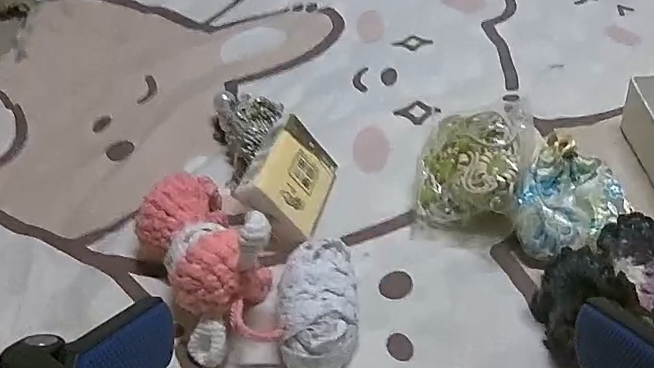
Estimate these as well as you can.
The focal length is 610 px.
<question>If a vertical line swept across the image from left to right, which would it hit last: the pale grey yarn ball or the pink crochet toy?</question>
<answer>the pale grey yarn ball</answer>
<question>Would a gripper moving from the pink crochet toy to the pale grey yarn ball need to go rightward in the frame?</question>
<answer>yes</answer>
<question>Which side of the image centre is crowded by the blue bag located at 569,207, right or left?</question>
<answer>right</answer>
<question>Would nudging the camera leftward bring the green-gold bag located at 468,166 closer to the middle of the view?</question>
<answer>no</answer>
